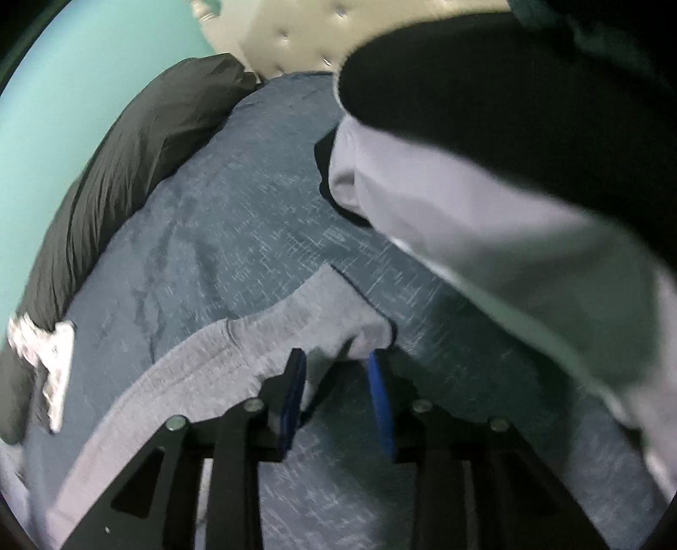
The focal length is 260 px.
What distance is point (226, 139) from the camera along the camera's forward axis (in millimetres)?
436

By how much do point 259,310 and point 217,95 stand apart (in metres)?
0.587

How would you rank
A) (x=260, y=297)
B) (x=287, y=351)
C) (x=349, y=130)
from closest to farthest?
(x=349, y=130) → (x=287, y=351) → (x=260, y=297)

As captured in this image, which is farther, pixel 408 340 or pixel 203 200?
pixel 203 200

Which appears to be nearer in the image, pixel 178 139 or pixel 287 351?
pixel 287 351

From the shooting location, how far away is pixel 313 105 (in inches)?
13.34

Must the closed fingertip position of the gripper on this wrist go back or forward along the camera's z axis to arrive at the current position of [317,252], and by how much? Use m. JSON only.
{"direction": "forward", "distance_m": 0.058}

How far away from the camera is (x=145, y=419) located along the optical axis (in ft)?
0.490

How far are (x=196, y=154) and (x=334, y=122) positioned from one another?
0.394m

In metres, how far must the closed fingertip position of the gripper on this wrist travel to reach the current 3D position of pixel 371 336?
0.023

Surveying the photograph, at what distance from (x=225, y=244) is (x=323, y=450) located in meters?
0.209

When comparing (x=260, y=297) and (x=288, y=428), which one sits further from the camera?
(x=260, y=297)

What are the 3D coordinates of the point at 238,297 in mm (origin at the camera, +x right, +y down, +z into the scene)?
(-79, 4, 196)

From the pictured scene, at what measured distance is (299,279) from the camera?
0.594 feet

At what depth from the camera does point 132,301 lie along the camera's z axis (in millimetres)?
271

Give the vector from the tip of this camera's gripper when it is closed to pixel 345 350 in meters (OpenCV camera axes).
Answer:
(0.003, -0.005, 0.009)

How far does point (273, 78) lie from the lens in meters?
0.496

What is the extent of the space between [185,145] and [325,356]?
0.609m

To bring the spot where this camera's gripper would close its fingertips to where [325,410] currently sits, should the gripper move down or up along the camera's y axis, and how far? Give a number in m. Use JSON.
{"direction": "down", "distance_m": 0.026}

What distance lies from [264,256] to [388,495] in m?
0.190

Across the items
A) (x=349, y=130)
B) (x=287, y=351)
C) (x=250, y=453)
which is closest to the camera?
(x=250, y=453)

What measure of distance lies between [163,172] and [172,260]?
0.374m

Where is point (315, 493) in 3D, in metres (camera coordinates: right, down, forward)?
(-0.011, 0.103, 0.104)

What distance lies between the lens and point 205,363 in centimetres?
15.6

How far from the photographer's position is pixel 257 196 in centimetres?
26.4

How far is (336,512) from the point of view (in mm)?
95

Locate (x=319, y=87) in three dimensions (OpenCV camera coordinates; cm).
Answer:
(-3.5, -37.9, 37.4)
